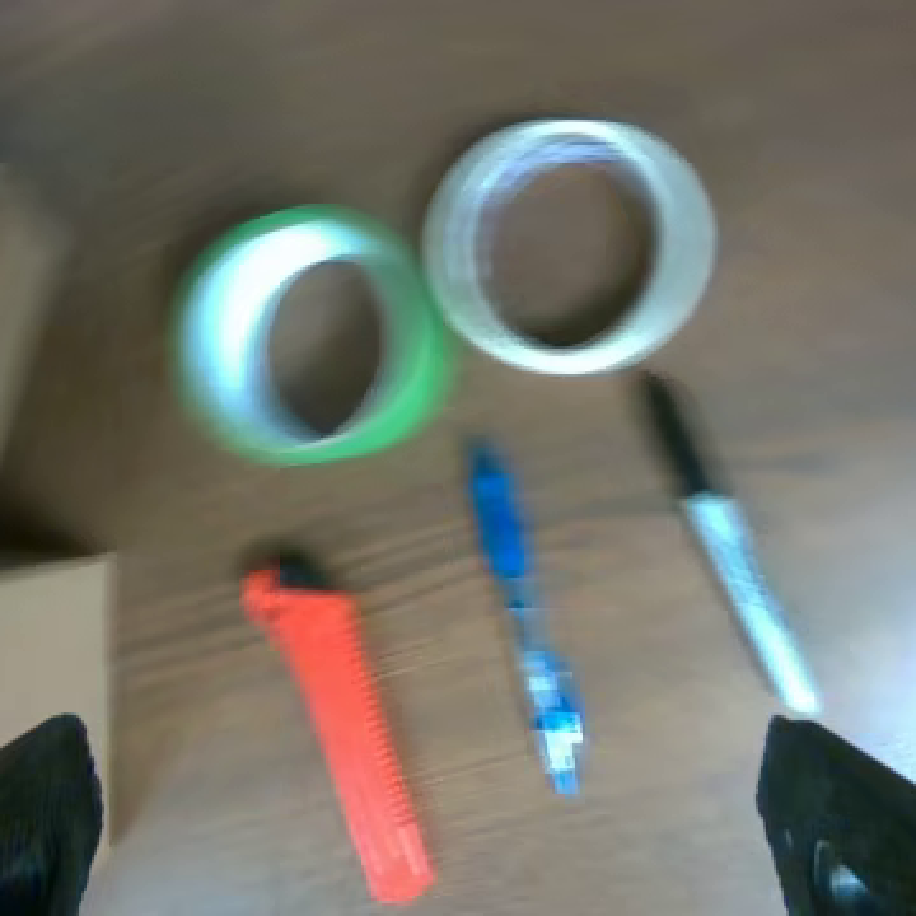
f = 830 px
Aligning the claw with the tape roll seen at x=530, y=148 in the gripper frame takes 1.3 in to the right and 1.9 in up.
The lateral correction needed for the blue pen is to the right.
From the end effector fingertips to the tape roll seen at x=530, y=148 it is 10.4 in.
